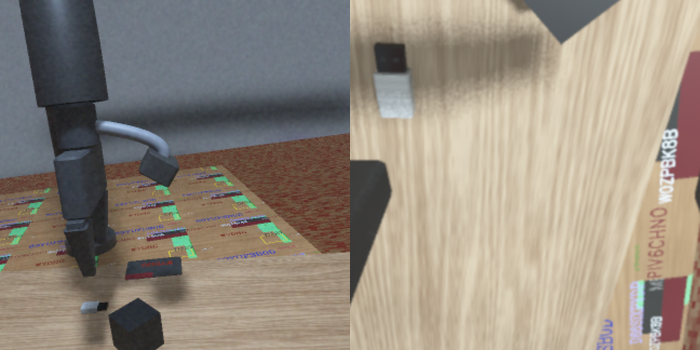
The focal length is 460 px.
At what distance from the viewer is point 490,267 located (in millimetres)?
291

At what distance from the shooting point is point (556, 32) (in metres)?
0.15

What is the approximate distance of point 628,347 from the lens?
0.35m

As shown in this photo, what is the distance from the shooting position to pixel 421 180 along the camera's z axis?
245 mm

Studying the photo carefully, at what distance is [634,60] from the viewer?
20.2 centimetres

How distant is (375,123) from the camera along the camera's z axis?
222 mm

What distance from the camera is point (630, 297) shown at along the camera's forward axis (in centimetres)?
31.5
